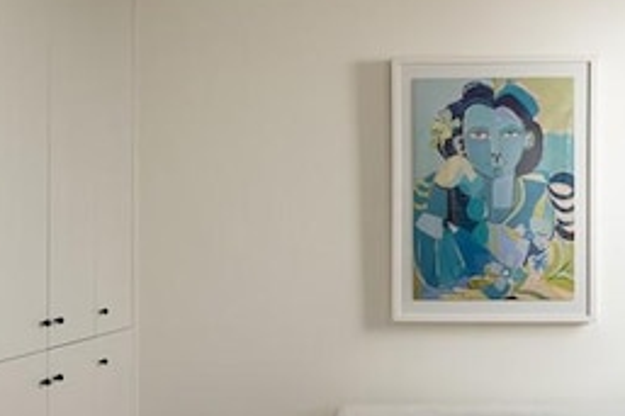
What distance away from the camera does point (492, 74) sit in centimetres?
346

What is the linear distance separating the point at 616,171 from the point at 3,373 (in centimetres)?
251

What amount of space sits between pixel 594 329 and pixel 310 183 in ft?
4.62

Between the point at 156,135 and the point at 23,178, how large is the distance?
0.95m

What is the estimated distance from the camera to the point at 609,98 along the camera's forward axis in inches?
135

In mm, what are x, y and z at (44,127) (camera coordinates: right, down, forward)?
(-911, -271, 2961)

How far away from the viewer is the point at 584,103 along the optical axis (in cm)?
341

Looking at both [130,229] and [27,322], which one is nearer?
[27,322]

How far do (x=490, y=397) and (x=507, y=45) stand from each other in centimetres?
155

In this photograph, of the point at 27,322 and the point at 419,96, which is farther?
the point at 419,96

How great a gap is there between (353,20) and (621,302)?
171 centimetres

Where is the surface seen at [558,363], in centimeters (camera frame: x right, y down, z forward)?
(108, 69, 340)

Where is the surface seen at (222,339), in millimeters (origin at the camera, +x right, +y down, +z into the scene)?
(-383, 586, 3609)

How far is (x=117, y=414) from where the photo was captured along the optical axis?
3.46 metres

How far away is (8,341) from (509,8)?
2.39 meters

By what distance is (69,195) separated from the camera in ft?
10.1

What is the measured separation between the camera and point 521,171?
3430mm

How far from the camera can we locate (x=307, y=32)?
362cm

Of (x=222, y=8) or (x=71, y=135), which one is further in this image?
(x=222, y=8)

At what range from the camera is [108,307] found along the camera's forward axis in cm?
338

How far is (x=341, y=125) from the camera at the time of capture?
11.7ft
